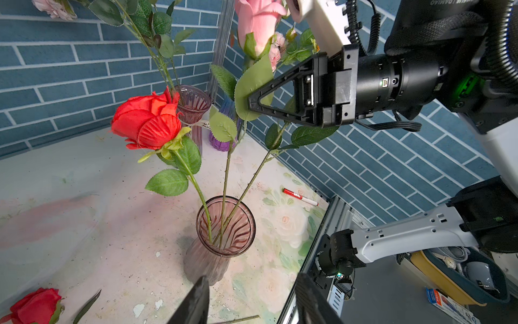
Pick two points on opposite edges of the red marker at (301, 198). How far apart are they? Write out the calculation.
Real size ≈ 15.1 cm
Edge pixels: (283, 190), (318, 205)
Apparent size = √((318 − 283)² + (205 − 190)²) = 38 px
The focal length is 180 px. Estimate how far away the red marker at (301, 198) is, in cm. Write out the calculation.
Distance = focal length × real size / apparent size = 180 × 15.1 / 38 = 71.5 cm
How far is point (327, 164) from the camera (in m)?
0.74
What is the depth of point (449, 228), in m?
0.32
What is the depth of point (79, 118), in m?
0.52
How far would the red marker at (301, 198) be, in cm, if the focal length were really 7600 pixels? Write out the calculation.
Distance = focal length × real size / apparent size = 7600 × 15.1 / 38 = 3020.0 cm
